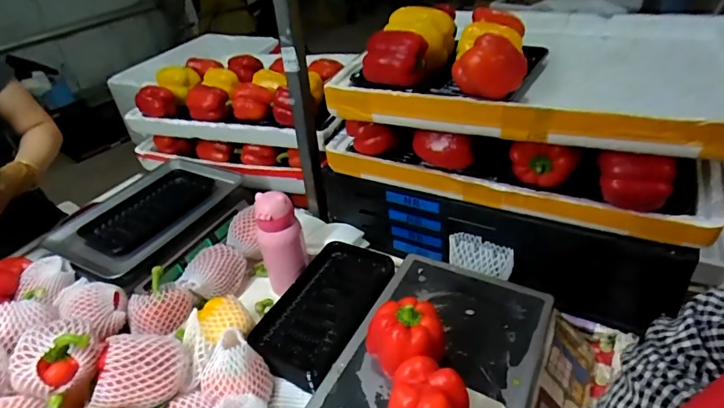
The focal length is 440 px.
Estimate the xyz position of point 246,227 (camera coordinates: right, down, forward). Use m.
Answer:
(-0.226, 0.046, 0.862)

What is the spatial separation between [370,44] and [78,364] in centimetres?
57.4

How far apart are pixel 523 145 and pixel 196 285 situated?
0.57 metres

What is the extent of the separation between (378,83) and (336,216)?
0.31 m

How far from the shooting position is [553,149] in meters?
0.61

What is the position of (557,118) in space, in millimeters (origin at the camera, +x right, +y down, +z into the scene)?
(243, -106, 546)

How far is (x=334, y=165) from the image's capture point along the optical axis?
794 millimetres

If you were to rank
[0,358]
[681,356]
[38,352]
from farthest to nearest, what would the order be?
1. [0,358]
2. [38,352]
3. [681,356]

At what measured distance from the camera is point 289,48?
0.72 meters

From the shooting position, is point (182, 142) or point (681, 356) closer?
point (681, 356)

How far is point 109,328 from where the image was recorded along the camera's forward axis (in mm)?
672

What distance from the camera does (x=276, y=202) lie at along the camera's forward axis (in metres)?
0.72

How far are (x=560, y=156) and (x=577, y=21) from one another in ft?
1.28

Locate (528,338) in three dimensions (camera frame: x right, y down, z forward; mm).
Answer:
(216, 175, 571)

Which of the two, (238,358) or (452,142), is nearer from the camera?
(238,358)

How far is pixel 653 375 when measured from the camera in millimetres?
370

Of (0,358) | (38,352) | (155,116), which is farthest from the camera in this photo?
(155,116)

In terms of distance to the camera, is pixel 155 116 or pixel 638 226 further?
pixel 155 116

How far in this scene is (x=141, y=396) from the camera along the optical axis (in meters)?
0.54

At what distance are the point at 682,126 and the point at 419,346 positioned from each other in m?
0.39

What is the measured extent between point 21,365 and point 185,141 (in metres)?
0.72

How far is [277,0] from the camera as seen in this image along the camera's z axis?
2.335 ft

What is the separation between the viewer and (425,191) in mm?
728
